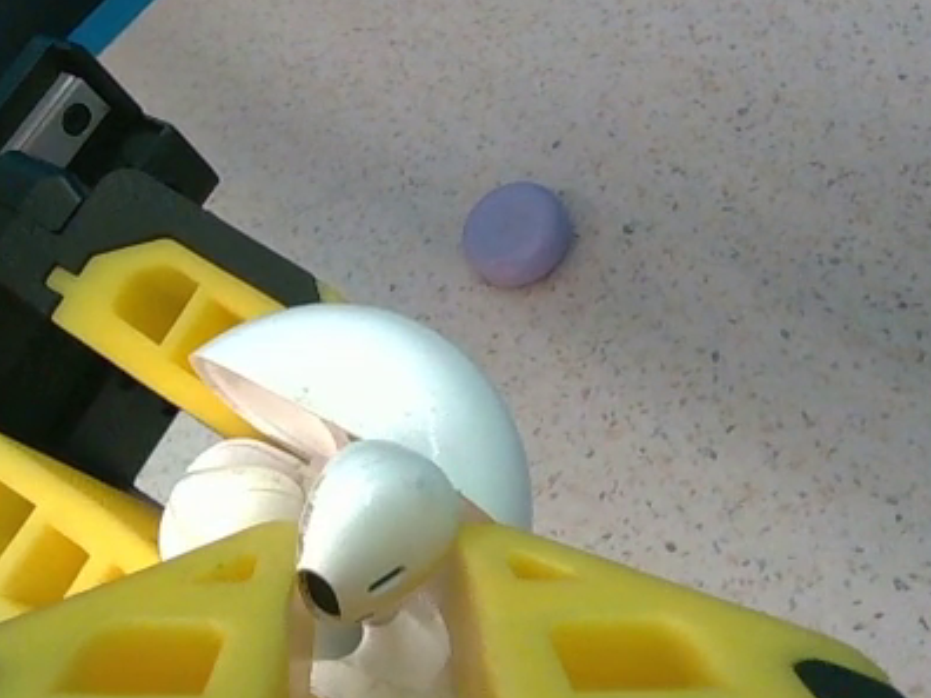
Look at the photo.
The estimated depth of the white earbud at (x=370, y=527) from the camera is 7.9 centimetres.
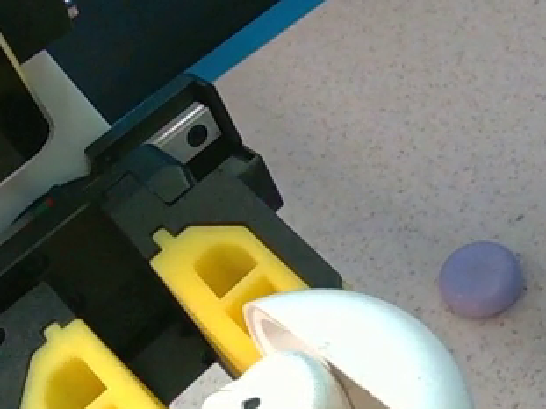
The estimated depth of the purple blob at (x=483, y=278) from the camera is 40.6 centimetres.
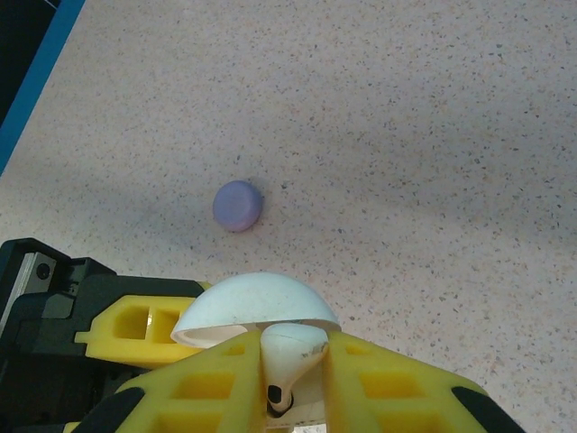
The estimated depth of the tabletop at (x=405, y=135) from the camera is 30.9 centimetres.
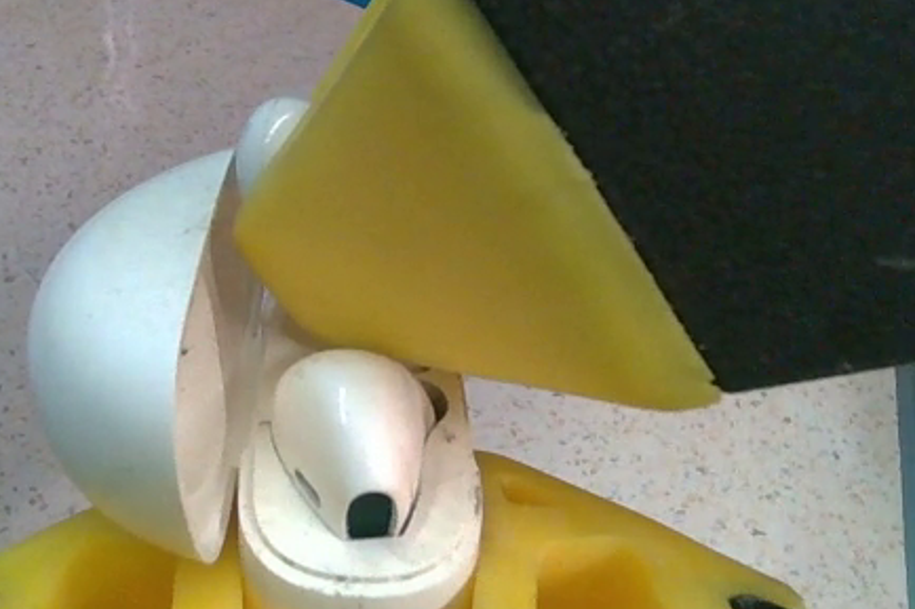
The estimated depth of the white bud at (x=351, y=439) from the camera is 6.3 centimetres.
